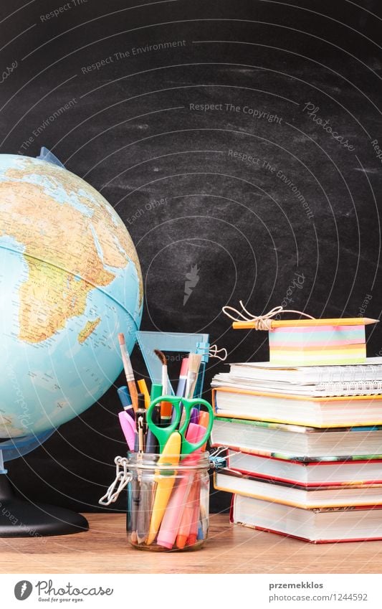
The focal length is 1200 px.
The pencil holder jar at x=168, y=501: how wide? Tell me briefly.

Approximately 0.3ft.

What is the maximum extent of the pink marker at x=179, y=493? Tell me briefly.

About 0.4ft, I think.

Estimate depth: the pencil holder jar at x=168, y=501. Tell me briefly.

It's about 4.3ft away.

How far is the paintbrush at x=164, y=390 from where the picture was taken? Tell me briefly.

About 4.4ft from the camera.

